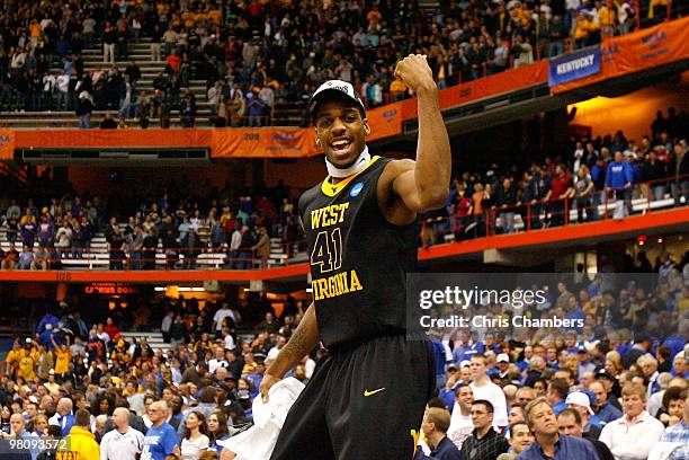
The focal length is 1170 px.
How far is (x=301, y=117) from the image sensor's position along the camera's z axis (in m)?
32.1

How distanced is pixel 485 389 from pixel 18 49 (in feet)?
91.4

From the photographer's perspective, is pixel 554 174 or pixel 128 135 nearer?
pixel 554 174

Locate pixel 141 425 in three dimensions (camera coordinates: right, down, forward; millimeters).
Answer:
(-2084, 2003, 12016)

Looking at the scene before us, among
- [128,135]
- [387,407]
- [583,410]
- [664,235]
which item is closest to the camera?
[387,407]

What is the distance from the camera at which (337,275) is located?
426cm

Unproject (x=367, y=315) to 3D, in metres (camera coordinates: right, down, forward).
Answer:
(0.08, 0.30, 4.18)

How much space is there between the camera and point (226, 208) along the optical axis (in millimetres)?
32375

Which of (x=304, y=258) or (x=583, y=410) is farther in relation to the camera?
(x=304, y=258)

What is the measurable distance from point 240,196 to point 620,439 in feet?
85.6

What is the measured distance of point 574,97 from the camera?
1001 inches

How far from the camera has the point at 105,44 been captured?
35.3m

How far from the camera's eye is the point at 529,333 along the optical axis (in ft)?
46.3

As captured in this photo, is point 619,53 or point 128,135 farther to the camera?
point 128,135

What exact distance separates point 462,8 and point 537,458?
25.6 meters

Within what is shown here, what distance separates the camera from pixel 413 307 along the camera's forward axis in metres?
5.59

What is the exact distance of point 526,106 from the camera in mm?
26359

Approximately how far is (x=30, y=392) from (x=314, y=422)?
15171 millimetres

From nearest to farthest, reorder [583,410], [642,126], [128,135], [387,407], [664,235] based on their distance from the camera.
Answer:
1. [387,407]
2. [583,410]
3. [664,235]
4. [642,126]
5. [128,135]

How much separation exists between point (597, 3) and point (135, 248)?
1407 cm

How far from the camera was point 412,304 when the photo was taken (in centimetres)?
545

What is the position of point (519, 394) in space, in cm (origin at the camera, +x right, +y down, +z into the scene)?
(143, 133, 954)

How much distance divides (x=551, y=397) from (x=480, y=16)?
20977mm
